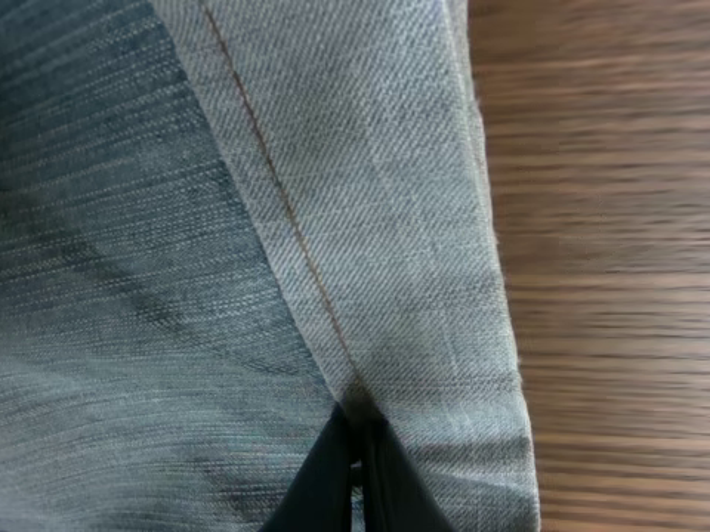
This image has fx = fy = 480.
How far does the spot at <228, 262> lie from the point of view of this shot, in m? Estimated at 0.084 m.
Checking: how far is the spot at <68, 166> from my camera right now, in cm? Somewhere near 8.0 cm.
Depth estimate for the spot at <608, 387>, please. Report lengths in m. The depth is 0.088 m.
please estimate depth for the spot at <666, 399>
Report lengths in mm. Roughly 87 mm.
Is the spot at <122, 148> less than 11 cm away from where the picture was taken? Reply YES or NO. YES.
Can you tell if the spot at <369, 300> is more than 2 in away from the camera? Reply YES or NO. YES.
